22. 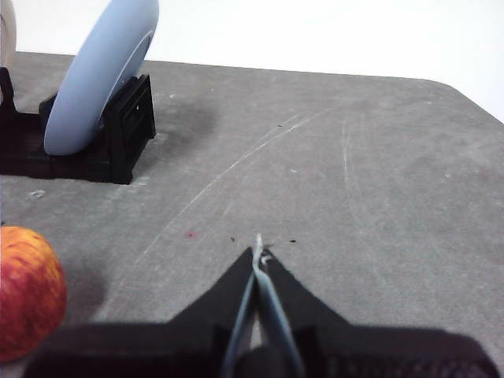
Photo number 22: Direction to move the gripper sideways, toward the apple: left.
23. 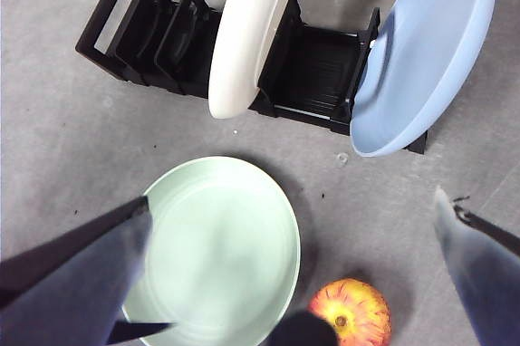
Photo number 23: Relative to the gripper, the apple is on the right.
